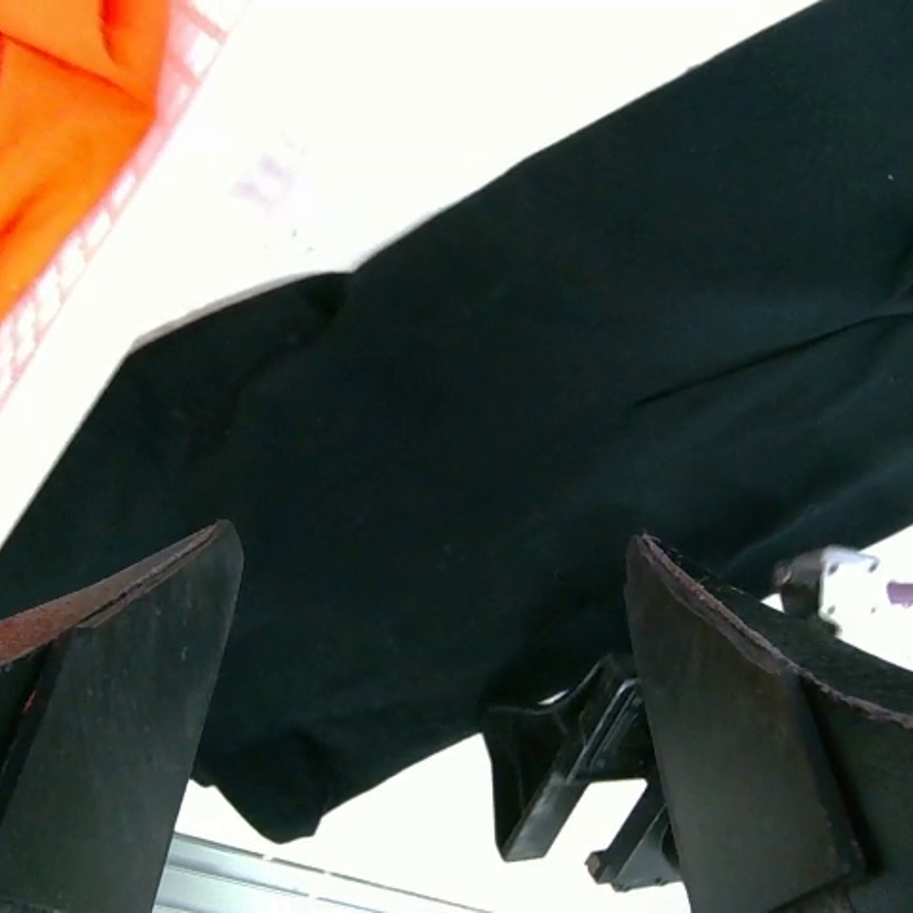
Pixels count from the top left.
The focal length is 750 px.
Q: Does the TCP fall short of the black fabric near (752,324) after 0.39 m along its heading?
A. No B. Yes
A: A.
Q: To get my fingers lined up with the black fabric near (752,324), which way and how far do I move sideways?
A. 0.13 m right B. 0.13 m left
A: A.
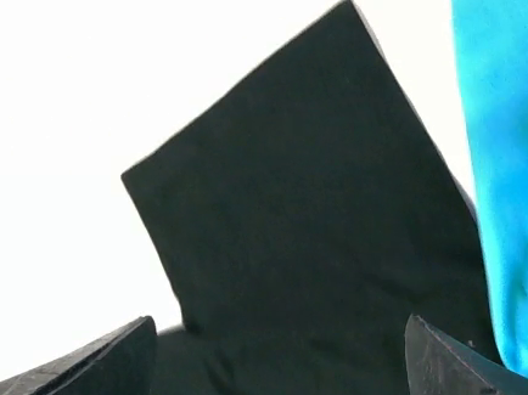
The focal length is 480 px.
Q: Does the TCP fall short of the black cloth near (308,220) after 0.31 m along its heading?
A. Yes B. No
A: B.
